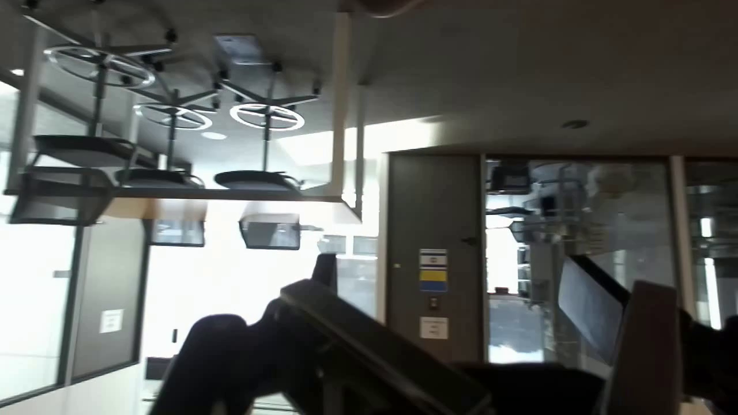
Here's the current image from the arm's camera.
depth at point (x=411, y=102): 349 cm
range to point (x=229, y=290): 504 cm
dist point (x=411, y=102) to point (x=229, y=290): 315 cm
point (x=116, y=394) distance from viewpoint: 464 cm
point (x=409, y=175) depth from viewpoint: 516 cm
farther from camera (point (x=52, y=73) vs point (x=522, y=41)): Point (x=52, y=73)
